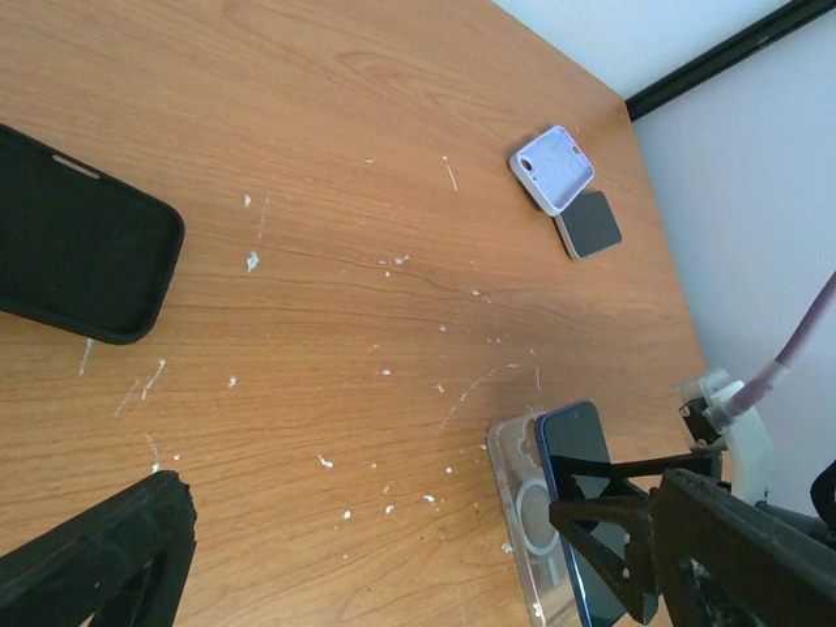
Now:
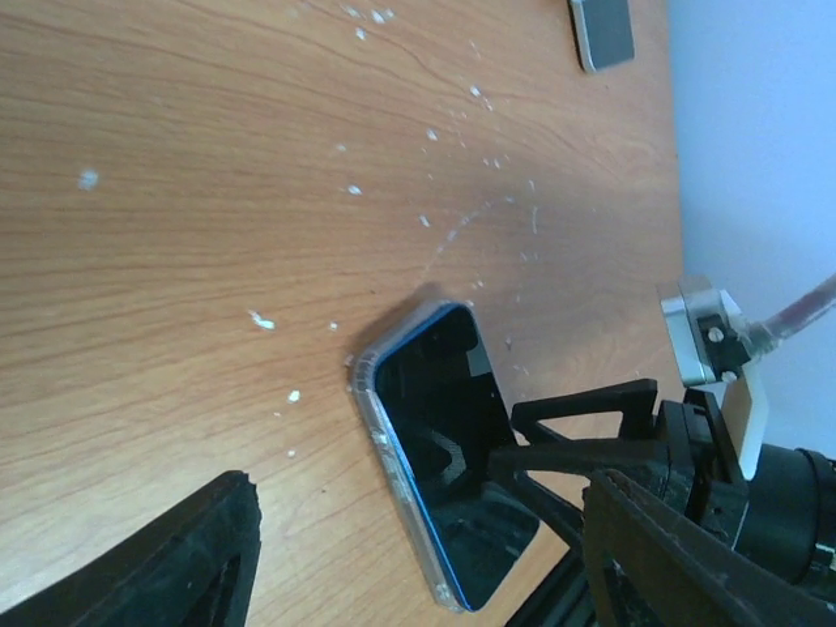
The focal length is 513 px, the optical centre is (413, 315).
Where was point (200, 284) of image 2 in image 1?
[288, 438]
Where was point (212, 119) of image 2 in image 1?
[296, 340]
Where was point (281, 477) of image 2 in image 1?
[338, 574]
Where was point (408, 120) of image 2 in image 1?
[423, 321]
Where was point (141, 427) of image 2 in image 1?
[252, 529]
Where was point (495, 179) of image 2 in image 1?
[498, 352]
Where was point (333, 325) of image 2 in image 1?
[374, 465]
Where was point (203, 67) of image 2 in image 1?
[292, 312]
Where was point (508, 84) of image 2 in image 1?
[503, 282]
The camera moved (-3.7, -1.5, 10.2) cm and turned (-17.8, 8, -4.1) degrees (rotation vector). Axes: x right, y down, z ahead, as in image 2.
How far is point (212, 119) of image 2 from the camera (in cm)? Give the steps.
Same point in image 1: (296, 340)
Lens distortion: small
With the camera's turn undone = (296, 340) rotated by (17.8, -8, 4.1) degrees = (215, 163)
Disparity in y = 163 - 119 = 44 px
Pixels from centre = 163 - 315 = -152 px
Depth = (focal length * move down - pixels from centre * move ahead) / disparity = (513 * (-1.5) - (-152) * 10.2) / 44 = (-769.5 - (-1550.4)) / 44 = 780.9 / 44 = 17.7 cm
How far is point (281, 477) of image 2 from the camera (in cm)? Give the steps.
Same point in image 1: (338, 574)
Lens distortion: small
With the camera's turn undone = (338, 574) rotated by (17.8, -8, 4.1) degrees = (262, 393)
Disparity in y = 393 - 477 = -84 px
Pixels from centre = 393 - 315 = 78 px
Depth = (focal length * move down - pixels from centre * move ahead) / disparity = (513 * (-1.5) - 78 * 10.2) / (-84) = (-769.5 - 795.6) / (-84) = -1565.1 / (-84) = 18.6 cm
